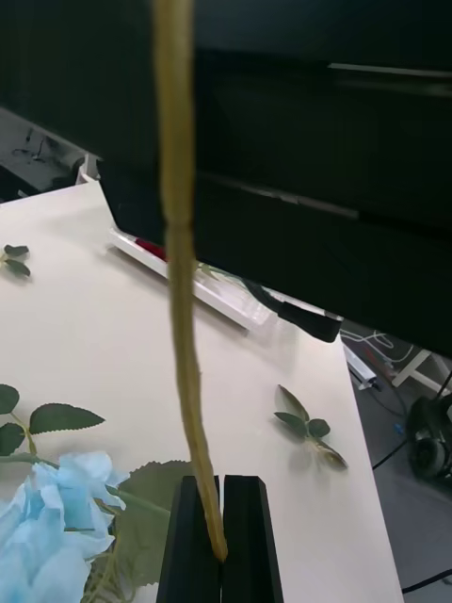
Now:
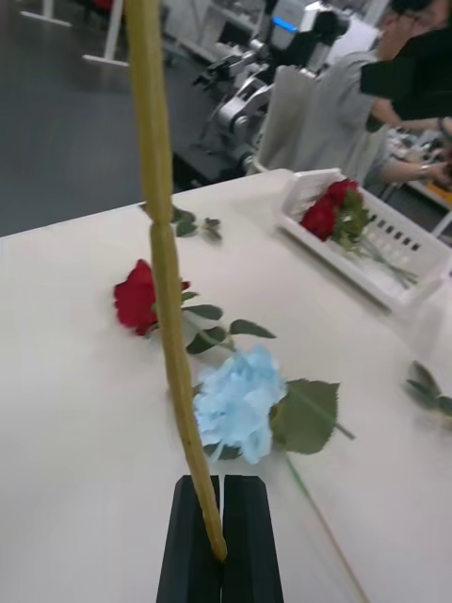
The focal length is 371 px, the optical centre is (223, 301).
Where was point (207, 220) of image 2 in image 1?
[7, 249]
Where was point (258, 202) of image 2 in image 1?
[84, 218]
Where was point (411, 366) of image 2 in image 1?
[277, 393]
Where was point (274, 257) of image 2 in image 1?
[107, 287]
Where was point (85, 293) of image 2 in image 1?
out of view
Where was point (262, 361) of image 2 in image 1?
[74, 484]
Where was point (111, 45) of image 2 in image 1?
out of view
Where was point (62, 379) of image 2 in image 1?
out of view
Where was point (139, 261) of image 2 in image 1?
out of view
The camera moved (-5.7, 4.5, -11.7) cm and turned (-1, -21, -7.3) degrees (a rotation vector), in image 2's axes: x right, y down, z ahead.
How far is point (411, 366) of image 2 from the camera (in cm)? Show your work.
Same point in image 1: (277, 393)
Lens distortion: small
Without the rotation = (277, 393) rotated by (1, 21, 7.3) degrees = (416, 414)
Disparity in y = 414 - 366 = 48 px
Pixels from centre = 414 - 301 = 113 px
Depth = (focal length * move down - pixels from centre * move ahead) / disparity = (371 * 4.5 - 113 * (-11.7)) / 48 = (1669.5 - (-1322.1)) / 48 = 2991.6 / 48 = 62.3 cm
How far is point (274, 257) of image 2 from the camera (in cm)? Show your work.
Same point in image 1: (107, 287)
Lens distortion: small
Without the rotation = (107, 287) rotated by (1, 21, 7.3) degrees = (249, 276)
Disparity in x = 249 - 274 = -25 px
Pixels from centre = 249 - 223 = 26 px
Depth = (focal length * move right - pixels from centre * move ahead) / disparity = (371 * (-5.7) - 26 * (-11.7)) / (-25) = (-2114.7 - (-304.2)) / (-25) = -1810.5 / (-25) = 72.4 cm
